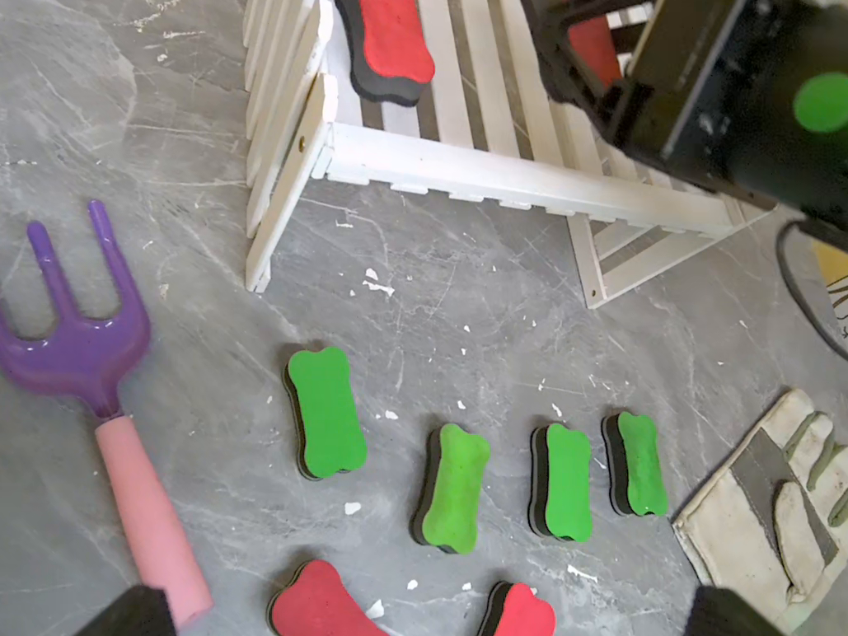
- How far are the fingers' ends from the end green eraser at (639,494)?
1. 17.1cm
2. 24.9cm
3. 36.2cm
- 3.
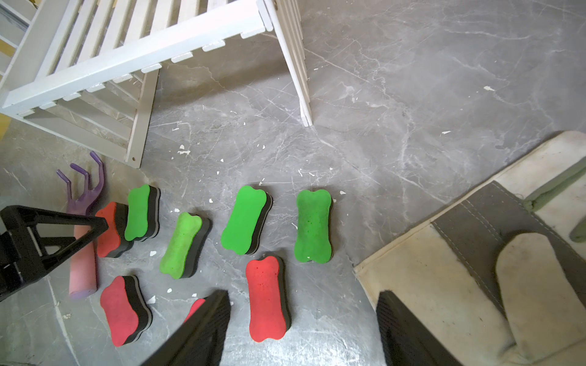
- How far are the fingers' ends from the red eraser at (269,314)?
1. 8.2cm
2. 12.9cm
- 2.
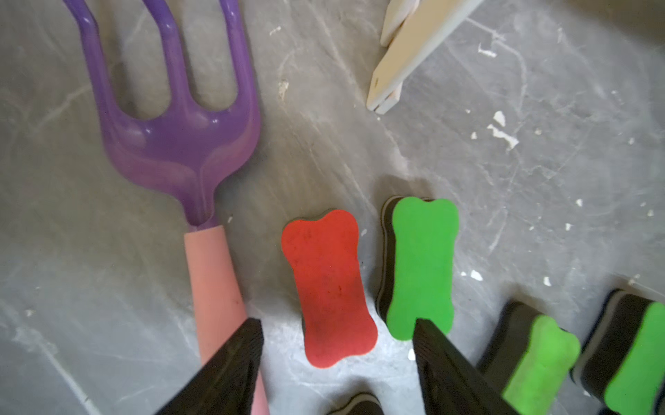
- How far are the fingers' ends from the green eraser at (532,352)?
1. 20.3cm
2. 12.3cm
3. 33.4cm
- 2.
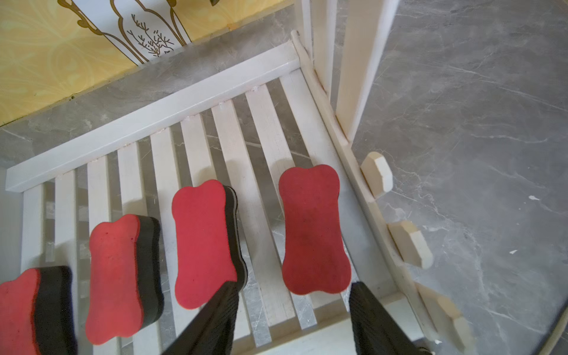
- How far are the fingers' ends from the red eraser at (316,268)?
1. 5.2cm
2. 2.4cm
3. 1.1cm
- 2.
